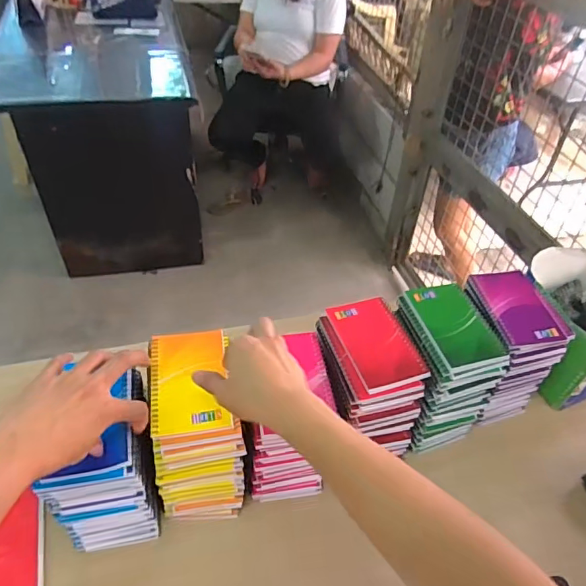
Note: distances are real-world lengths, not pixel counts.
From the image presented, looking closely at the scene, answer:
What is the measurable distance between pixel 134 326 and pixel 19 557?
1.645m

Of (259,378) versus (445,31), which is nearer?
(259,378)

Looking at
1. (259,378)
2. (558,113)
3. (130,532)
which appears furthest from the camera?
(558,113)

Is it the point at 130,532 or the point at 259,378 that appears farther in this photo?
the point at 130,532

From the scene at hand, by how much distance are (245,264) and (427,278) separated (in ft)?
3.228

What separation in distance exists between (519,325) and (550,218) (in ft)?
3.359

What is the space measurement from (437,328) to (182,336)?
0.325 meters

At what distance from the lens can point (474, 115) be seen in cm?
183.9

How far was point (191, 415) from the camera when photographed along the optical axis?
20.54 inches

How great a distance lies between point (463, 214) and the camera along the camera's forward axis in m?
1.986

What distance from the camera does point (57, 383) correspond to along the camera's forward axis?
0.439 metres

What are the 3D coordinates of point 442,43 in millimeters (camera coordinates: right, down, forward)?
(594, -986, 1952)

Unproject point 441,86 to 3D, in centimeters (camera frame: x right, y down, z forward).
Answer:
(61.3, -84.5, 201.5)

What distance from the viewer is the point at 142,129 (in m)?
2.120

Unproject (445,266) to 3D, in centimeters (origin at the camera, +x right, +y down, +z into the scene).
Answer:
(71.1, -11.9, 226.2)

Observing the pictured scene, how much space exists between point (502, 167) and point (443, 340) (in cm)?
142.5

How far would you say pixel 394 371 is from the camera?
1.944 feet

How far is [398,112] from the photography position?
99.72 inches

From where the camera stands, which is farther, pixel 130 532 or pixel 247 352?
pixel 130 532

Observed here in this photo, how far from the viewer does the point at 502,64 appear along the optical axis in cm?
166.7

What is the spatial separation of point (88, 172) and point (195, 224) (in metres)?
0.513

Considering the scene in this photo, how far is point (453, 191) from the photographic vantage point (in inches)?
80.18

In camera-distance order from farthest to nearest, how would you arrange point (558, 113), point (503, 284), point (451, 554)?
point (558, 113) > point (503, 284) > point (451, 554)
